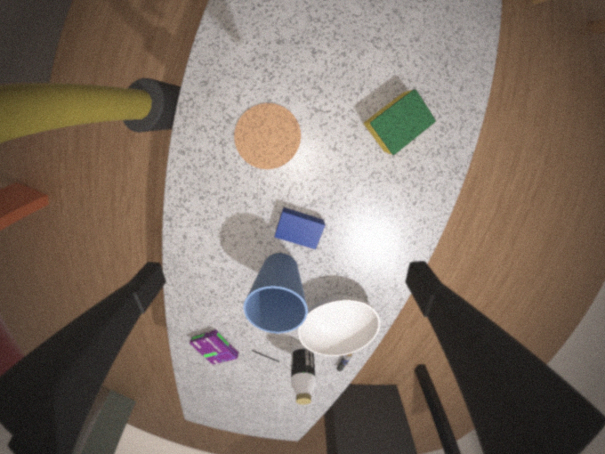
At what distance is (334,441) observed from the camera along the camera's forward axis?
1.130 meters

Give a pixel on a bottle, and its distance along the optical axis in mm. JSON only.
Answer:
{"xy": [302, 373], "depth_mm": 432}

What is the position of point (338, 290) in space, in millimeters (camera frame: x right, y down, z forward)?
(68, 120, 450)

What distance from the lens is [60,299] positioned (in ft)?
4.251

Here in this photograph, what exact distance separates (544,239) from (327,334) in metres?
1.772

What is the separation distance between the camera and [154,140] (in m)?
0.895

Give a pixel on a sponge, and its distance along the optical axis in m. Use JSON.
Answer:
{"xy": [399, 122], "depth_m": 0.297}

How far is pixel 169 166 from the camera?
354 mm

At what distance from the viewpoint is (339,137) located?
1.127 feet

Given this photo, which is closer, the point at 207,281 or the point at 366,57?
the point at 366,57

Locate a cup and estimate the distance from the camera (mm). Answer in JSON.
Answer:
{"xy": [277, 302], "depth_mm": 393}

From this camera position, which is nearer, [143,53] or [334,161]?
[334,161]

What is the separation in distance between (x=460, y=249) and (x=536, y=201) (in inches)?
26.39

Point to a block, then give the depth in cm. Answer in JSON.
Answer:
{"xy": [299, 228], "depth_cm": 37.2}

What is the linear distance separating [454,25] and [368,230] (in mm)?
401

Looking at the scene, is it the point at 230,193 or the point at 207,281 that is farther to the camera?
the point at 207,281

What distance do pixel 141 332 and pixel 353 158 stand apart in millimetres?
1790

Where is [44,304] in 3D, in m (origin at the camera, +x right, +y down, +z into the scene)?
(-2.498, 0.767, 1.350)

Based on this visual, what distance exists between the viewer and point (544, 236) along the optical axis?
44.12 inches

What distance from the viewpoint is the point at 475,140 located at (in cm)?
33.9

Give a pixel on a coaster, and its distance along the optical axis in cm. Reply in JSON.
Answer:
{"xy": [267, 136], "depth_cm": 33.8}

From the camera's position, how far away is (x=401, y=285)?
450mm

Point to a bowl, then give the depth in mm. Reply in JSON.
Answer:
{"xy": [339, 326], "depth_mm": 483}
